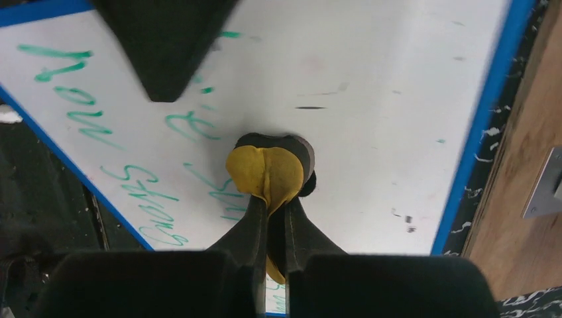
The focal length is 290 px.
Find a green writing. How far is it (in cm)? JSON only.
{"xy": [96, 129], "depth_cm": 13.9}
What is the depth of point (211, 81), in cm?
11.3
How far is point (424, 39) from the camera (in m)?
0.09
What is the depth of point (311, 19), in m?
0.09
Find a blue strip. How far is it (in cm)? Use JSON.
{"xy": [492, 86], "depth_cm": 10.0}
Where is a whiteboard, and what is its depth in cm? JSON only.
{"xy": [352, 73], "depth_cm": 10.4}
